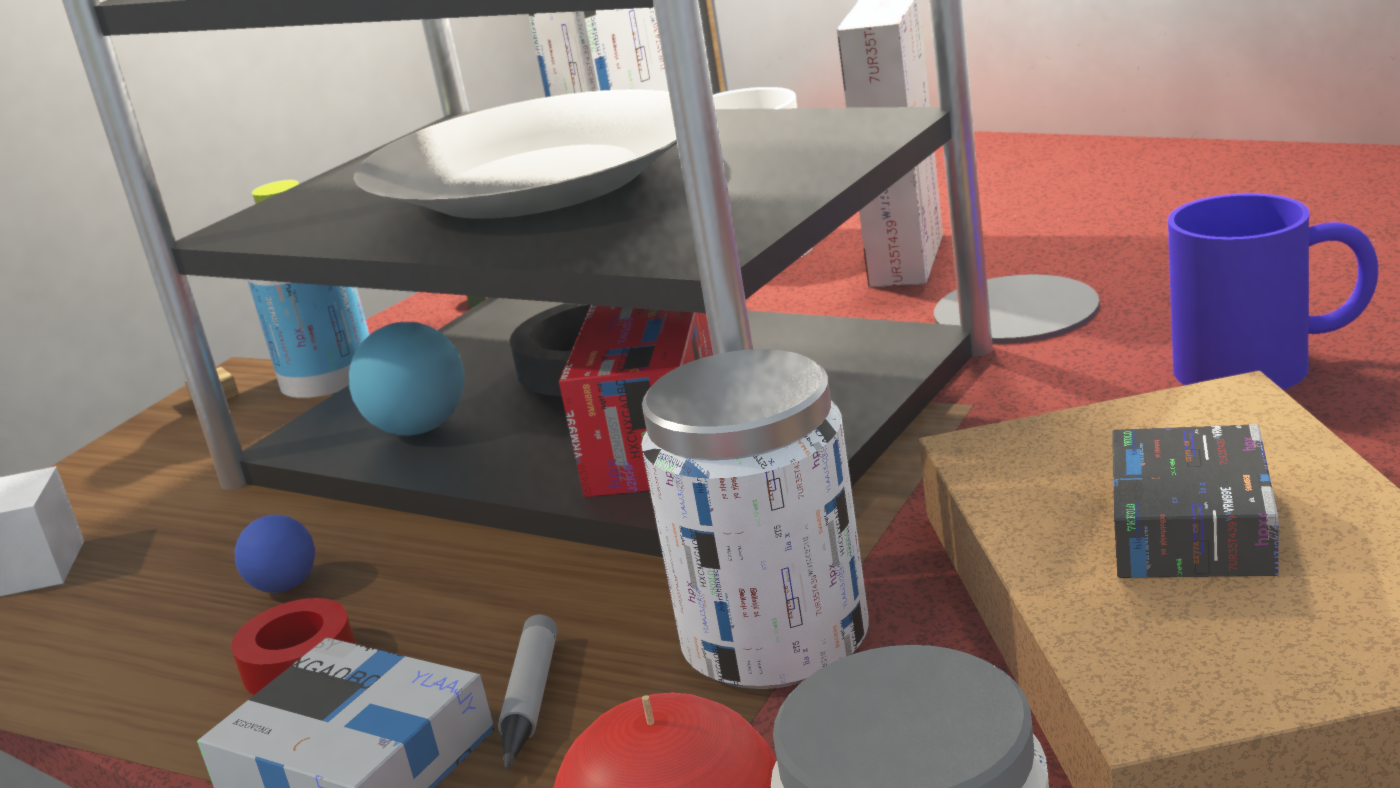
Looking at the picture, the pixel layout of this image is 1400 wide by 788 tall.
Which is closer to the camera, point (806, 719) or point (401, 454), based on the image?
point (806, 719)

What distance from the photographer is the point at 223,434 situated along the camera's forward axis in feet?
2.947

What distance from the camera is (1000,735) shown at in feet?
1.368

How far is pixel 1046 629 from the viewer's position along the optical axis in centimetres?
57.5

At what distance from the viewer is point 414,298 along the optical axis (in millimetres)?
1176

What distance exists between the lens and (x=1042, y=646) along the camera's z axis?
566 mm

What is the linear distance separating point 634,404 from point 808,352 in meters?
0.183

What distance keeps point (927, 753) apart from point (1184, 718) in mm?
144

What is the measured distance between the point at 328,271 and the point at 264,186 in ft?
0.800

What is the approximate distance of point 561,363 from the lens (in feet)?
2.985

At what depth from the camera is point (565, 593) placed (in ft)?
2.432

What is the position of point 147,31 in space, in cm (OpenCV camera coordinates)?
(-28.4, -18.6, 78.5)

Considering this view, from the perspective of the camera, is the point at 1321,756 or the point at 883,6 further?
the point at 883,6

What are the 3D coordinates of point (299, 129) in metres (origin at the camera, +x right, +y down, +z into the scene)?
(-0.351, -0.232, 1.339)

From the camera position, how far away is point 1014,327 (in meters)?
0.934

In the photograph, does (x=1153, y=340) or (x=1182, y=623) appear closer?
(x=1182, y=623)

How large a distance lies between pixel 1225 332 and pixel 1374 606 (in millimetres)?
272
